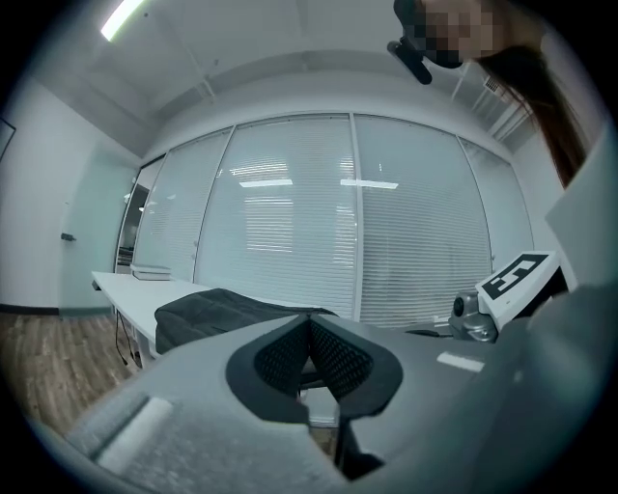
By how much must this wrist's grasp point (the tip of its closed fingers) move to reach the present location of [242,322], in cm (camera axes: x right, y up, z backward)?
(-16.6, -13.5, -19.6)

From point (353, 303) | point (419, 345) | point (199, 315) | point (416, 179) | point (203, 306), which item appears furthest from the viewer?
point (416, 179)

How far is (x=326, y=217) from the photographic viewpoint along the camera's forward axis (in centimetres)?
87.2

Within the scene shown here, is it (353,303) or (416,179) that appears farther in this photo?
(416,179)

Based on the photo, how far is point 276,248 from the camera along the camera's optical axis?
0.867 metres

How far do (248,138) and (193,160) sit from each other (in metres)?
0.646

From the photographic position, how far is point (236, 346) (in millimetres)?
58

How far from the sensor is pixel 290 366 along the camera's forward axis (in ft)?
0.245

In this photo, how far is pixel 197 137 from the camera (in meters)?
1.186

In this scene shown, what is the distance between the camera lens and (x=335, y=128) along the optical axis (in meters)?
1.015

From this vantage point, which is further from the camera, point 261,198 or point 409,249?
point 261,198

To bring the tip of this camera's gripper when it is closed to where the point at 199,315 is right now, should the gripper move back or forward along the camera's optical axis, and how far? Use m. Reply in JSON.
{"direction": "forward", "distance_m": 0.135}

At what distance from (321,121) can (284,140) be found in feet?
1.264

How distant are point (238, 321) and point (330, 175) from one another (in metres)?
0.958

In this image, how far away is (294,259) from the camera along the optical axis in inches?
33.25

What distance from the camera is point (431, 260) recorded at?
0.745 meters

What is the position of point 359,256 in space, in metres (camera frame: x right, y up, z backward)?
(0.283, -0.067, -0.789)

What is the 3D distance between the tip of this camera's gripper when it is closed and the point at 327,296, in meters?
0.725

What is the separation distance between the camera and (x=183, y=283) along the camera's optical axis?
80.3 cm

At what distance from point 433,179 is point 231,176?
1.554 m

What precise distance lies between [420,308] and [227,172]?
5.509 ft

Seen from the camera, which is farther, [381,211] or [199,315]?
[381,211]

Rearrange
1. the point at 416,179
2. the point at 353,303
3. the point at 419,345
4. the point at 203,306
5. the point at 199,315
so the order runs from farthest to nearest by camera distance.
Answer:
the point at 416,179 > the point at 353,303 > the point at 203,306 > the point at 199,315 > the point at 419,345

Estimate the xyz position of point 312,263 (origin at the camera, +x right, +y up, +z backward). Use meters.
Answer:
(0.018, -0.113, -0.830)

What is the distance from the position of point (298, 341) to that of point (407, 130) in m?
1.634

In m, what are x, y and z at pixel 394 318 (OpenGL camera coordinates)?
(0.487, -0.428, -0.710)

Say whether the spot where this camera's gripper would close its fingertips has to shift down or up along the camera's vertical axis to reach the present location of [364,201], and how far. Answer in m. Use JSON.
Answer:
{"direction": "up", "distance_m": 0.325}
